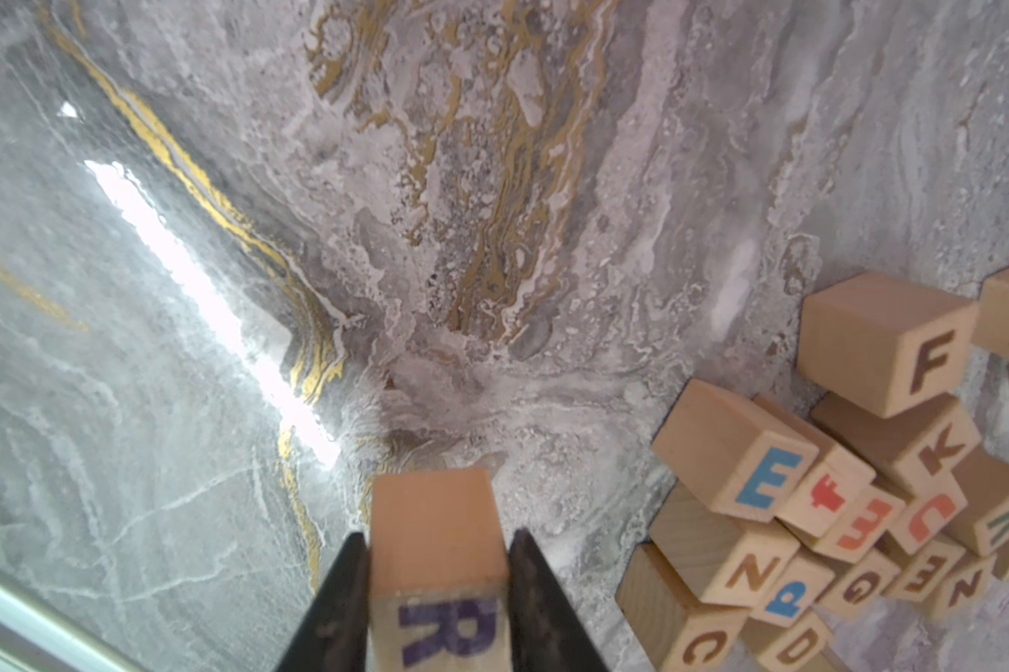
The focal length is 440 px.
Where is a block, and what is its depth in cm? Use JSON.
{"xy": [883, 330], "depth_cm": 13.3}
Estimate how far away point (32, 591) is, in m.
0.125
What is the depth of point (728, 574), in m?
0.151
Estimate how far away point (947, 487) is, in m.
0.166
